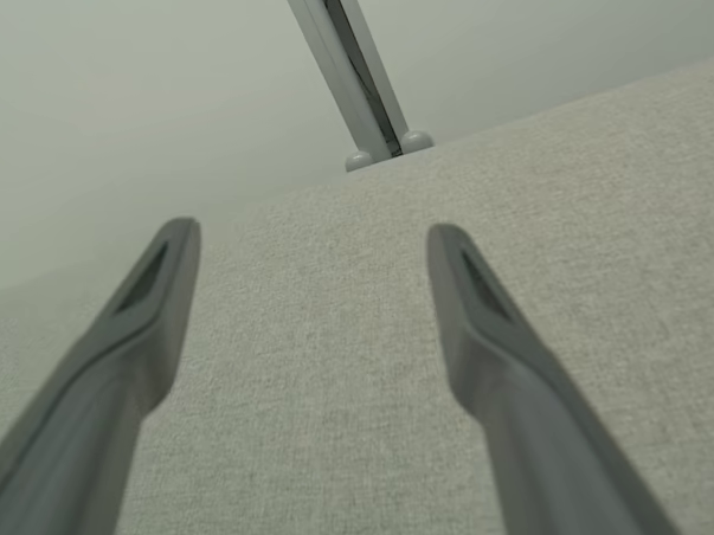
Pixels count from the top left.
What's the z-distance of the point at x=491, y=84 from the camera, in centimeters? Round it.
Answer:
68 cm
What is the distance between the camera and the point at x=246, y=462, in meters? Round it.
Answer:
0.25 m
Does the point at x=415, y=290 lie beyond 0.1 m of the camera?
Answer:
Yep
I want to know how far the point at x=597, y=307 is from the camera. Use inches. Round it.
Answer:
9 in
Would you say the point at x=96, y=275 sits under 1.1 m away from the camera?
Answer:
Yep
